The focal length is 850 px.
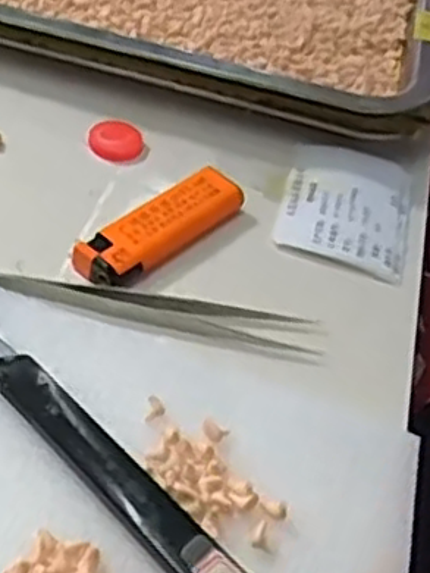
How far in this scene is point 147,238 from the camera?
33.8 centimetres

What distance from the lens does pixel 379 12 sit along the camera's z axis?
0.46 m

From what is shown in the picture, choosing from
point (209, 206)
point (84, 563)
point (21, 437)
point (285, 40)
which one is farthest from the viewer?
point (285, 40)

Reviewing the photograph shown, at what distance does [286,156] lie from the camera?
0.41m

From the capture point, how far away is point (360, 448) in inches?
12.01

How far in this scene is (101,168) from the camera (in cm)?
38.4

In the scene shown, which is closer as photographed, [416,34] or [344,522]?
[344,522]

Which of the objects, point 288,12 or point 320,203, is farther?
point 288,12

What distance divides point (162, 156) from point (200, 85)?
3.8 centimetres

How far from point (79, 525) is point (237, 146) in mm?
205

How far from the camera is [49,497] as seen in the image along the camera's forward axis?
0.27 m

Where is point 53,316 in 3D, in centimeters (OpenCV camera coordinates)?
(-5.9, 1.1, 31.1)

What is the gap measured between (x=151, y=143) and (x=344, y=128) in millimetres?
90

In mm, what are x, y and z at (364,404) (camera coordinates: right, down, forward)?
(51, 40, 317)

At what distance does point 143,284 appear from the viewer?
0.34 meters

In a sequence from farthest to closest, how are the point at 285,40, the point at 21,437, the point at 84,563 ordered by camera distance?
the point at 285,40, the point at 21,437, the point at 84,563

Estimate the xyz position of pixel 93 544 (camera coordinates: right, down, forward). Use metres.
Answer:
(-0.036, 0.074, 0.260)

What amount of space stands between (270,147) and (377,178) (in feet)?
0.17

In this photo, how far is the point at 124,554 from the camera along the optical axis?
0.26 metres

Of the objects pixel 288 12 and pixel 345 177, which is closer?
pixel 345 177

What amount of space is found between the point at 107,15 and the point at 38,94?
0.06 meters

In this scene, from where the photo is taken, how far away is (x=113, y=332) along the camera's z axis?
1.033 ft

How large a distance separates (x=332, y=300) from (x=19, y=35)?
0.20 m
